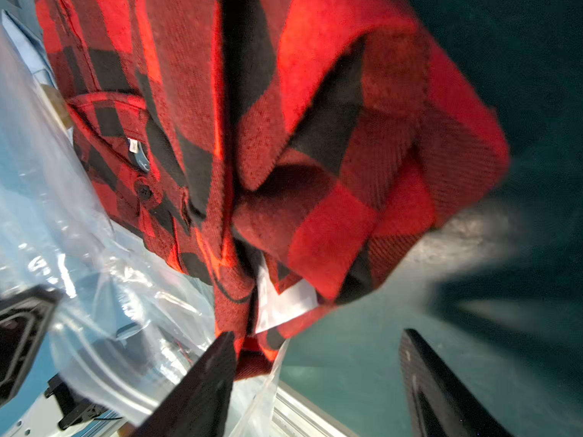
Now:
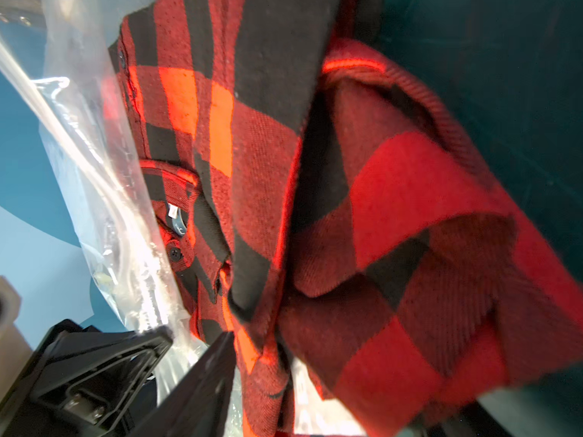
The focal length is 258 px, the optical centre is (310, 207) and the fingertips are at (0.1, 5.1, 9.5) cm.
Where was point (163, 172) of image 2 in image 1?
[115, 103]
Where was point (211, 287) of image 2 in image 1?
[181, 218]
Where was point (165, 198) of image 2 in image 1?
[123, 132]
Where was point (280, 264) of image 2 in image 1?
[221, 155]
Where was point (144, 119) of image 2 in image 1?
[84, 43]
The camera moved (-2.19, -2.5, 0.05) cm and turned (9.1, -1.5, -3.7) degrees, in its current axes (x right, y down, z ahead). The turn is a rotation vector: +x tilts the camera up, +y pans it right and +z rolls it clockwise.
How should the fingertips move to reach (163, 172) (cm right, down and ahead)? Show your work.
Match in image 1: (115, 103)
Lens distortion: small
Corrected for the turn = (115, 103) rotated by (-9.1, 1.5, 3.7) degrees = (140, 138)
Disparity in y = 138 - 172 = -34 px
Pixels from centre = 138 - 207 = -69 px
Depth = (focal length * move down - pixels from centre * move ahead) / disparity = (258 * (-2.5) - (-69) * 0.05) / (-34) = (-645 - (-3.45)) / (-34) = -641.55 / (-34) = 18.9 cm
Right of the camera ~ -10.8 cm
Down from the camera ~ -2.4 cm
Offset = (right, down, depth) - fingertips = (-10.8, -2.4, 18.9) - (0.1, 5.1, 9.5) = (-10.9, -7.5, 9.4) cm
If I closed now, would that point be between the fingertips? no
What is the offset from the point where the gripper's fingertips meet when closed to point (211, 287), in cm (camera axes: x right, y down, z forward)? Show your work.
Match in image 1: (181, 218)
Lens distortion: small, but non-square pixels can throw off triangulation
Estimated depth ~ 20.8 cm
Right of the camera ~ -8.1 cm
Down from the camera ~ 6.0 cm
Offset = (right, down, depth) - fingertips = (-8.1, 6.0, 20.8) - (0.1, 5.1, 9.5) = (-8.2, 0.9, 11.3) cm
If I closed now, would that point be between the fingertips? no
